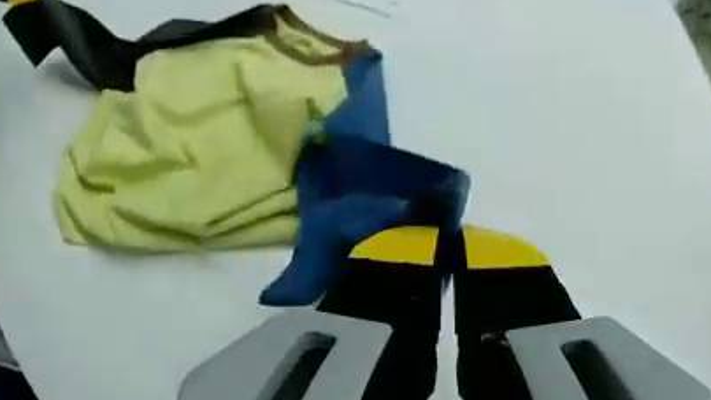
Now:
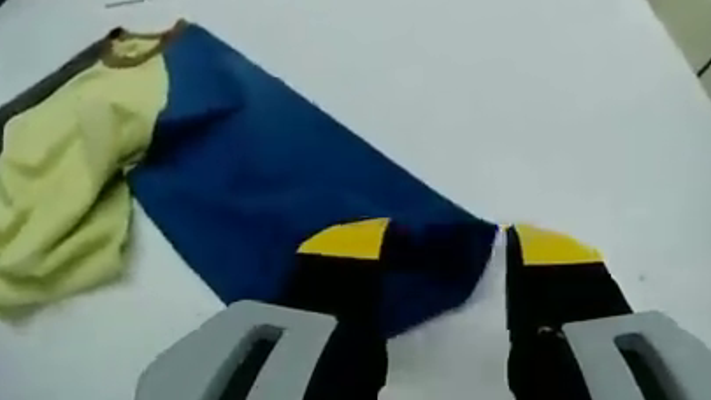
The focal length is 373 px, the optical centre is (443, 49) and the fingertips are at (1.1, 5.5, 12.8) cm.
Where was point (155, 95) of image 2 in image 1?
[335, 106]
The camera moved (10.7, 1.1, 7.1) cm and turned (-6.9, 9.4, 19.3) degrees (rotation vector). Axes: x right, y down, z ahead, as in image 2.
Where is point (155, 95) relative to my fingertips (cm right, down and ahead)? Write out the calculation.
Match in image 1: (335, 106)
Lens distortion: too large to triangulate
Estimated depth ≈ 23.6 cm
Right of the camera ≈ -23.5 cm
Down from the camera ≈ 3.8 cm
From the fingertips = (right, down, depth) - fingertips = (-23.5, 3.8, 23.6) - (1.1, 5.5, 12.8) = (-24.6, -1.7, 10.8) cm
Is that point where the fingertips would close? no
